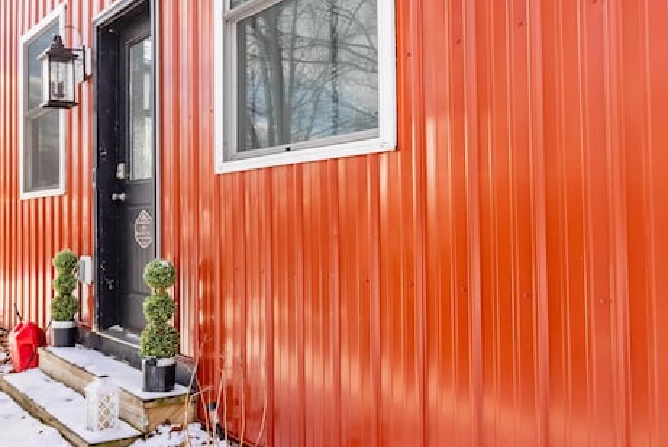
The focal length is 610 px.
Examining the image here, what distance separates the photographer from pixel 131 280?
4.24m

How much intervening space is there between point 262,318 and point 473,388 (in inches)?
45.9

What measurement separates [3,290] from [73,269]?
237cm

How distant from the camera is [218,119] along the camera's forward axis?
3.01 meters

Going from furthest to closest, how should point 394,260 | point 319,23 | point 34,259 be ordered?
1. point 34,259
2. point 319,23
3. point 394,260

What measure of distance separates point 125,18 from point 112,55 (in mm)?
313

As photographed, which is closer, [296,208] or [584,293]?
[584,293]

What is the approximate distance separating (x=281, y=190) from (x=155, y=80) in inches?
58.9

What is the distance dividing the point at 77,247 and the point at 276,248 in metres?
2.59

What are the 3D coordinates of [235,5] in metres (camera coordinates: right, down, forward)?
(-0.49, -1.08, 2.99)

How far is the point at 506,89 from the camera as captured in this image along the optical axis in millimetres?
1741

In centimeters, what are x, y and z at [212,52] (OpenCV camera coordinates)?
(-62, -87, 309)

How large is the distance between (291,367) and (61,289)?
267 cm

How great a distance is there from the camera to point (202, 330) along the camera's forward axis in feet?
10.5

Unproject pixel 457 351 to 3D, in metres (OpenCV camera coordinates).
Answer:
(0.38, 0.39, 1.88)

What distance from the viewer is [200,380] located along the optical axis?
125 inches

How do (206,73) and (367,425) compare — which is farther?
(206,73)

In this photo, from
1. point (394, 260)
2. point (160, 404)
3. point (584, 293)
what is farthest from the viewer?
point (160, 404)

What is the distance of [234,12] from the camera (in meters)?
2.95

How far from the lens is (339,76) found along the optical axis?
239 centimetres

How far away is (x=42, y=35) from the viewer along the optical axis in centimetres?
547

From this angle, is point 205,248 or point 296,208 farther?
point 205,248

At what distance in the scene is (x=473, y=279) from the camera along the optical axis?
1.83 metres
